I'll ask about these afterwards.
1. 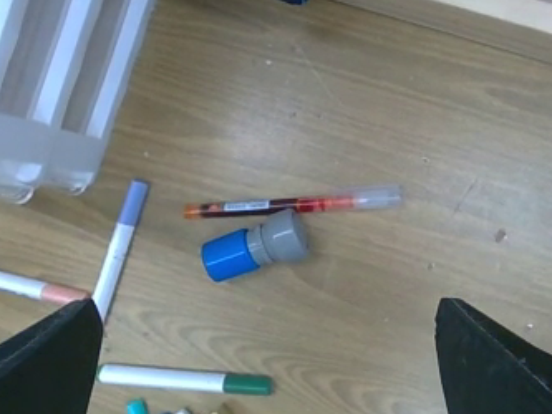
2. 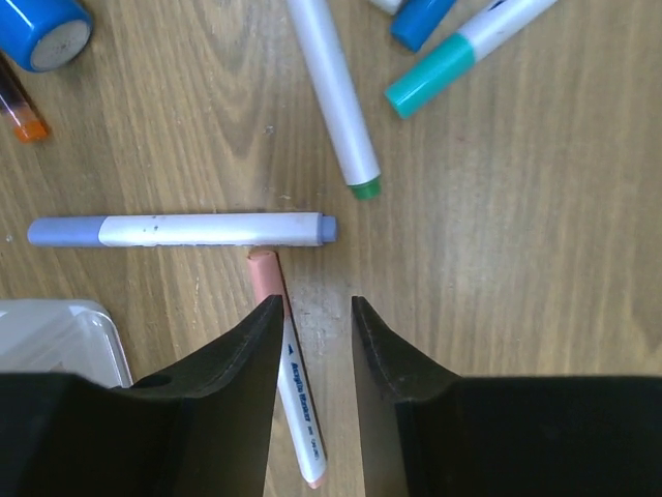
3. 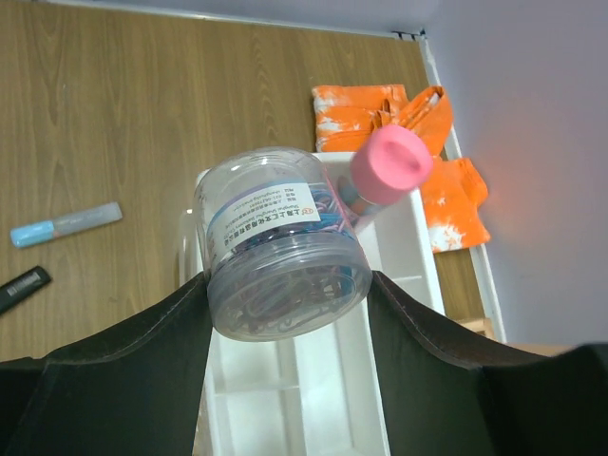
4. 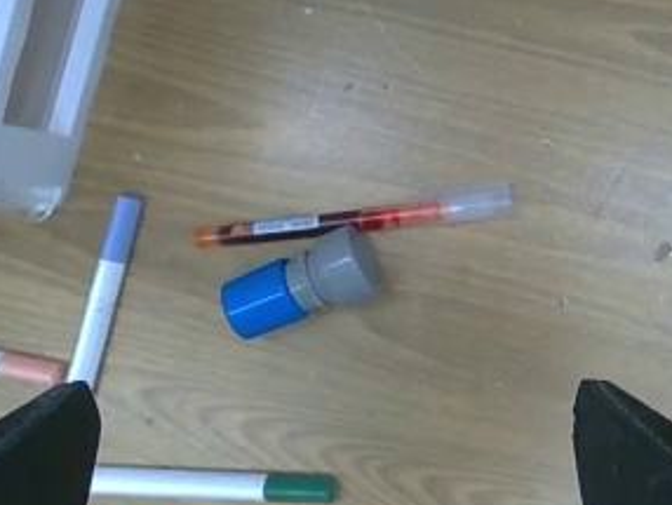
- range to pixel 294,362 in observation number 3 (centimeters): 25.8
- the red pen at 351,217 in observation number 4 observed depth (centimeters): 40.4
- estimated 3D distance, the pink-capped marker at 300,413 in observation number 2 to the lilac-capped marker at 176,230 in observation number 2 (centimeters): 9.9
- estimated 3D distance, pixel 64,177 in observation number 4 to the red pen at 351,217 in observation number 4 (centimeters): 13.8
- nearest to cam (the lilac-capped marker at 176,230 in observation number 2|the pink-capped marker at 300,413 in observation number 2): lilac-capped marker
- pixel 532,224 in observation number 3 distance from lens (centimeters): 55.6
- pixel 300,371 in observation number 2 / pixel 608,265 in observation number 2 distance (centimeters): 13.7
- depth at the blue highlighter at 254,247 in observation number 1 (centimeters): 40.4
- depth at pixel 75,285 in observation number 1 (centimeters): 45.6
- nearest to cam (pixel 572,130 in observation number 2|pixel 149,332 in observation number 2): pixel 572,130 in observation number 2
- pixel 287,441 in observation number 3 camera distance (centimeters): 26.8
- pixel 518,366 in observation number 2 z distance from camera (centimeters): 18.2
